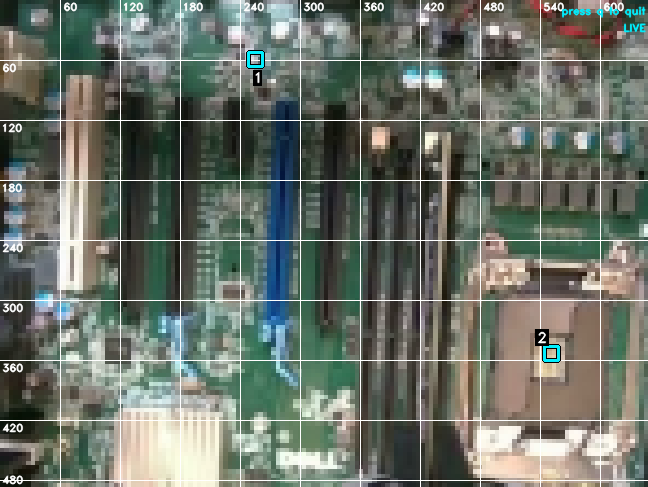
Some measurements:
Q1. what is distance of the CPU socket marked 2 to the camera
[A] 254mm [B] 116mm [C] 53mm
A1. [A]

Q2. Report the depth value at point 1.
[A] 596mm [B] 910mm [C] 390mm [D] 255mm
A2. [D]

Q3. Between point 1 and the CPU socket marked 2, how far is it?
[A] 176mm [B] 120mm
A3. [A]

